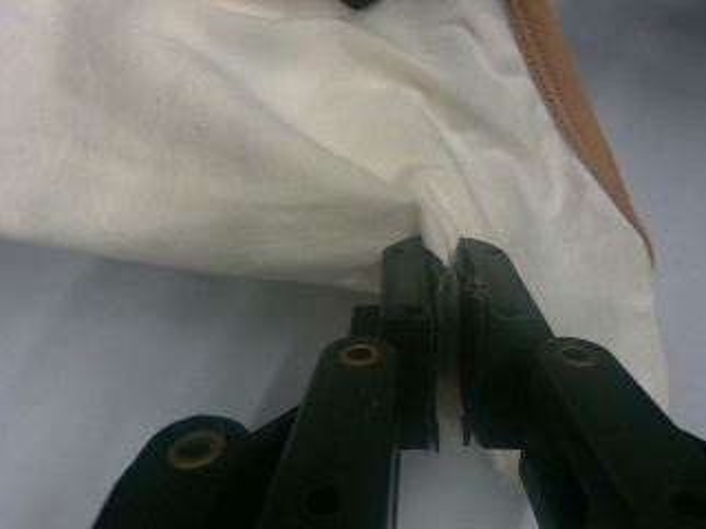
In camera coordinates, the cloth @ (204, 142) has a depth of 10 centimeters.
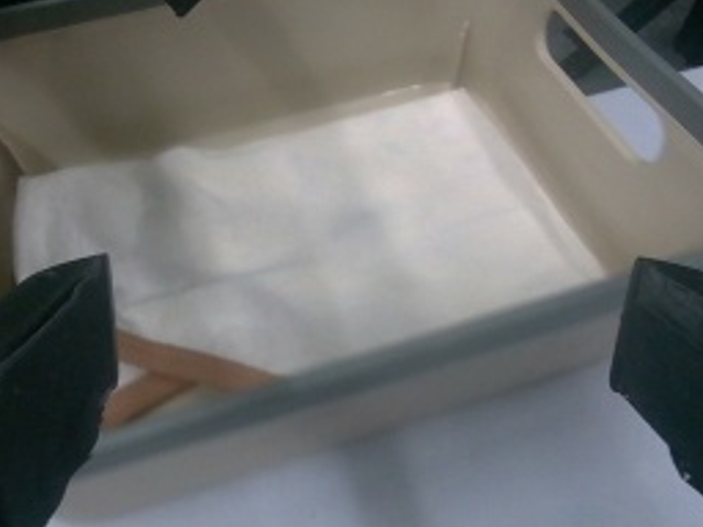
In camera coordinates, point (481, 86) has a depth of 32 centimeters.
